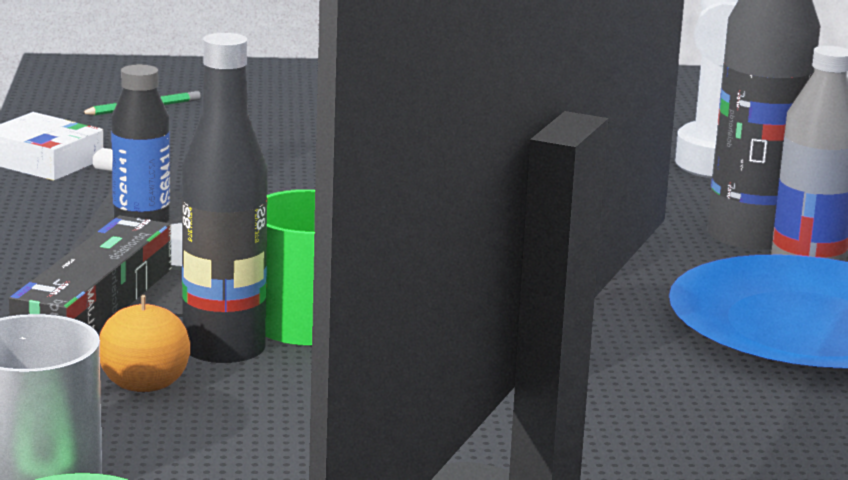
Input: what is distance of the bottle near (224, 215) to the camera
Measure in m.
Output: 1.38 m.
Input: What's farther from the viewpoint: the box near (100, 273) or the surface at (346, 154)?
Output: The box near (100, 273).
Input: Tell me which of the surface at (578, 249) and the surface at (641, 133) is more distant from the lens.
Output: The surface at (641, 133).
Input: Is the distance from the camera to the surface at (111, 388) smaller than the distance from the camera to the surface at (602, 66)? Return a boolean.
Output: False
Input: How far is the box near (100, 273) to the bottle near (224, 215) in m?
Output: 0.13 m.
Input: Which sits further from the lens, the surface at (522, 144) or the surface at (279, 74)?
Output: The surface at (279, 74).
Input: What's the length of the vector from the surface at (111, 388) to the surface at (578, 249) in m?
Output: 0.44 m.
Input: How far are the surface at (346, 154) and the surface at (602, 66) from each other in m?
Output: 0.36 m.
